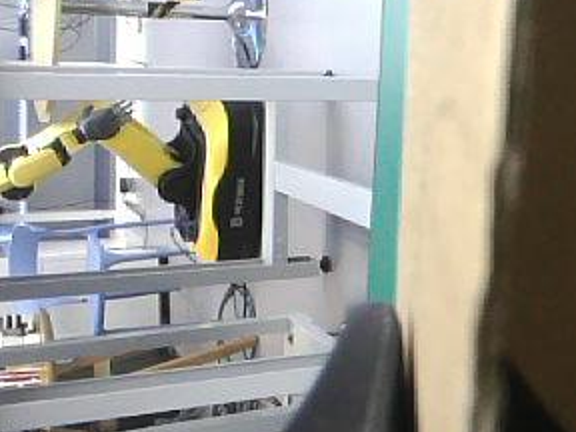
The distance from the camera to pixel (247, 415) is 240 cm.
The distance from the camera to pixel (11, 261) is 490 cm.
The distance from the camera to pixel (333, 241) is 331 cm.
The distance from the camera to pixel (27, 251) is 499 cm.
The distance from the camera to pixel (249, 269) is 359 cm.
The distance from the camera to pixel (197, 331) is 353 cm.
